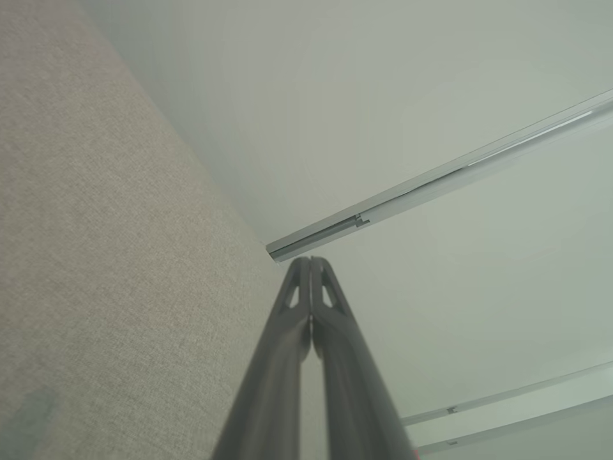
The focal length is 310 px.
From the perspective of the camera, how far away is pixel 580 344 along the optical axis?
102.0 cm

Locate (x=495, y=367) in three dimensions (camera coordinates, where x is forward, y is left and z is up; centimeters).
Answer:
(107.8, -68.3, -49.7)

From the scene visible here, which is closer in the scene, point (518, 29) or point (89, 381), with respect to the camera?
point (89, 381)

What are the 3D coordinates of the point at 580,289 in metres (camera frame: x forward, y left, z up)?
(0.888, -0.824, -0.179)

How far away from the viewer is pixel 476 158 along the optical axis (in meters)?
0.690

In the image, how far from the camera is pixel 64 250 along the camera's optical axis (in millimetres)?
177

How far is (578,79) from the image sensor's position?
59.6cm

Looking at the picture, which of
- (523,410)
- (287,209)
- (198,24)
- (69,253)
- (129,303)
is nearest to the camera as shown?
(69,253)

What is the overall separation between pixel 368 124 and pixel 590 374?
1.321 m

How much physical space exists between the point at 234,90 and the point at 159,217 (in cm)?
42.2

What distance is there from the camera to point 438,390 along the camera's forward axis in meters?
1.151

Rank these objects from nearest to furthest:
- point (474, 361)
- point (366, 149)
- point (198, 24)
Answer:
point (198, 24) → point (366, 149) → point (474, 361)

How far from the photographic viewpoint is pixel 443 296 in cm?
90.1

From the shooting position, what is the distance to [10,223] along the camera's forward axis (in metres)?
0.157

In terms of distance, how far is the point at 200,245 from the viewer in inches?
11.88

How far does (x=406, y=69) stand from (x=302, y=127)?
22.0cm

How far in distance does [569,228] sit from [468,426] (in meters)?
0.897

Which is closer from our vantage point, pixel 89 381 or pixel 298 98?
pixel 89 381

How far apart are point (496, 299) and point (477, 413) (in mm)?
627

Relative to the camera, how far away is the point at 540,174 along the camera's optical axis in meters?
0.706

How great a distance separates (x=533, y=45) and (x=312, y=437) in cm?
74.0

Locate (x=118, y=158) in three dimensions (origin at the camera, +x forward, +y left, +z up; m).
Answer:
(0.253, 0.147, 0.056)

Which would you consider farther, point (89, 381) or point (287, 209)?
point (287, 209)
